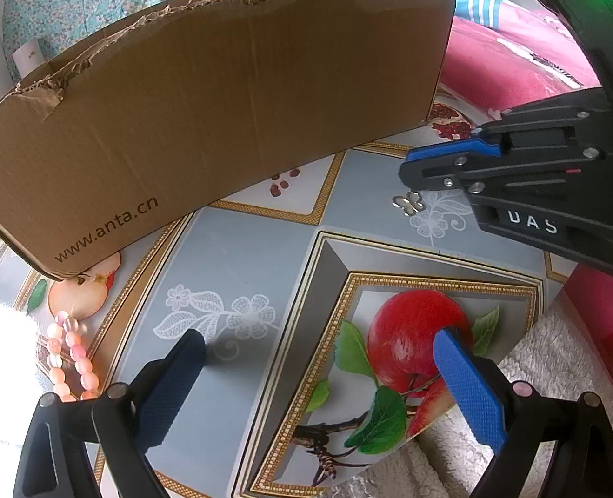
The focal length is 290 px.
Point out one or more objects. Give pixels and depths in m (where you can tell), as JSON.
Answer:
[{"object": "box", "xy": [225, 111], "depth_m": 0.120}, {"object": "table", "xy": [263, 255], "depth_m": 0.140}, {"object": "pink bead bracelet", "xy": [70, 357]}, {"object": "small silver clasp", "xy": [408, 202], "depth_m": 0.155}]

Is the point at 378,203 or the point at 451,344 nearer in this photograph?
the point at 451,344

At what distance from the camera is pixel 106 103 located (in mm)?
84

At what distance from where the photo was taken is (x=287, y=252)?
5.54 inches

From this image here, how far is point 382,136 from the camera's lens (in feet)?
0.621

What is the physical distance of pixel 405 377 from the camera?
0.340 feet

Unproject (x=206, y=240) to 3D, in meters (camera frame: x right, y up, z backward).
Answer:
(-0.054, 0.005, -0.147)

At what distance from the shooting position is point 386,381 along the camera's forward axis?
0.340 ft

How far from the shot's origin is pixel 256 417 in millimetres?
98

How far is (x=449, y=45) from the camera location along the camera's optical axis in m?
0.280

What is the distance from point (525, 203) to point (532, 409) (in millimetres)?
64

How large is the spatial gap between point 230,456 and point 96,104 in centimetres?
15.1

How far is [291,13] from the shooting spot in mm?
92

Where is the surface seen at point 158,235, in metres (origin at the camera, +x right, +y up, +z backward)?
(-0.086, 0.008, -0.151)

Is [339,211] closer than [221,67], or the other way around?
[221,67]

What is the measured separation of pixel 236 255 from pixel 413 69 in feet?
0.516

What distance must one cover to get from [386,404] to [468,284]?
7.1cm

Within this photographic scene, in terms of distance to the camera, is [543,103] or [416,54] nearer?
[543,103]
